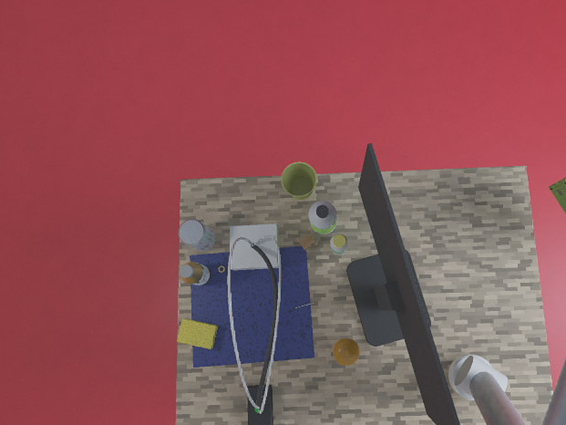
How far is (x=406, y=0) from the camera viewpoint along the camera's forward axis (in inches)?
83.65

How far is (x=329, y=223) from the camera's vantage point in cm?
122.9

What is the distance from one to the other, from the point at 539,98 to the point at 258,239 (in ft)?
4.588

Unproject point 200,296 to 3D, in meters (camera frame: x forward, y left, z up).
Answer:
(1.335, 0.211, -0.217)

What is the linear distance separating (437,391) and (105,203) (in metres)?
1.574

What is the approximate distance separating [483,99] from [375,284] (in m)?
1.122

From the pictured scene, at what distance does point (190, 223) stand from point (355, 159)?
95.1 centimetres

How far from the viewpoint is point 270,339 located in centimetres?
117.1

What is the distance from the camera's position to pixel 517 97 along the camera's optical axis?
200.2cm

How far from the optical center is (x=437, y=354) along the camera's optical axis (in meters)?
0.840

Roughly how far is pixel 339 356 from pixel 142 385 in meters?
1.008

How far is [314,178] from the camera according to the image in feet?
4.212

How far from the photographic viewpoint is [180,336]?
51.00 inches

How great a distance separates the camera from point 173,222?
203.7 centimetres

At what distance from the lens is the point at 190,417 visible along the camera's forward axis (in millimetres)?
1283

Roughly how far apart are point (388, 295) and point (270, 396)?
1.424 feet

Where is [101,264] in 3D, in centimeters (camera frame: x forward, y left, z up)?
(203.2, 70.2, -20.3)

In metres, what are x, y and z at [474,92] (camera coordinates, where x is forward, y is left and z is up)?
(2.022, -0.776, 0.486)
